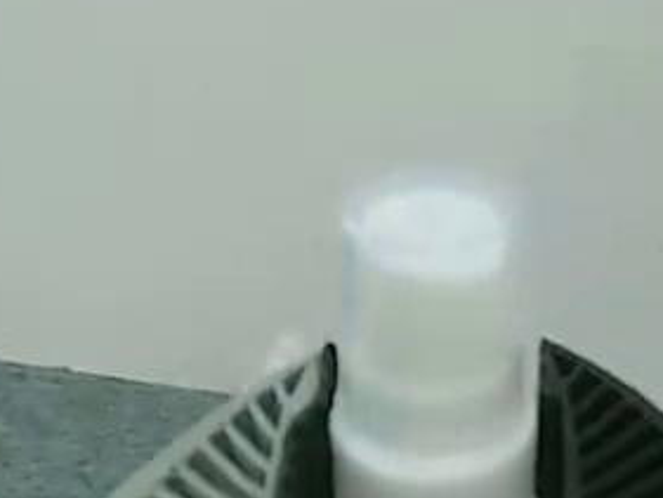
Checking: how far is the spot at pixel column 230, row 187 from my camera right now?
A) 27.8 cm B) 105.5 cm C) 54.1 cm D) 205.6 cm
C
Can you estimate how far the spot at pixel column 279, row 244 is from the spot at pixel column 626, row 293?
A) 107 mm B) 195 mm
B
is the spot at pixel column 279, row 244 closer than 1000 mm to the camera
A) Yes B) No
A
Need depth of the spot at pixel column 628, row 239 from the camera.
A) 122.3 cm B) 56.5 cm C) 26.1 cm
B
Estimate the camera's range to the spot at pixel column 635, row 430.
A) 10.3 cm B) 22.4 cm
A
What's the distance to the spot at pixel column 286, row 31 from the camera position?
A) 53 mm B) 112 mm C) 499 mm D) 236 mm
C
